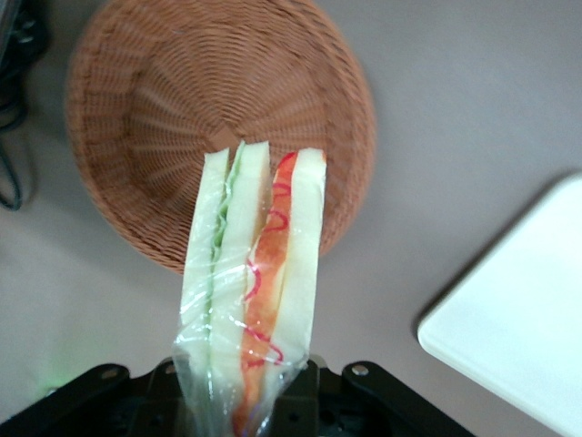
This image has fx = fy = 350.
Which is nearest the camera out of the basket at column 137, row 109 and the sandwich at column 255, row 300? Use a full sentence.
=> In the depth comparison of the basket at column 137, row 109 and the sandwich at column 255, row 300, the closer one is the sandwich.
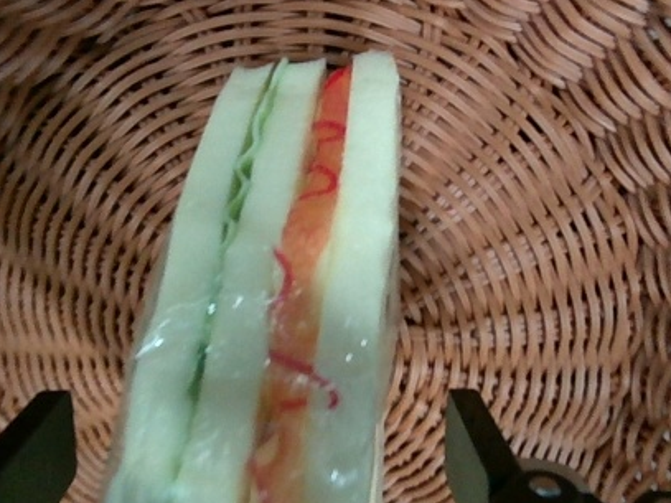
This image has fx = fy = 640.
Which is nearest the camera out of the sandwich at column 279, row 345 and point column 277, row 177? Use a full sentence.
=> In the depth comparison of the sandwich at column 279, row 345 and point column 277, row 177, the closer one is the sandwich at column 279, row 345.
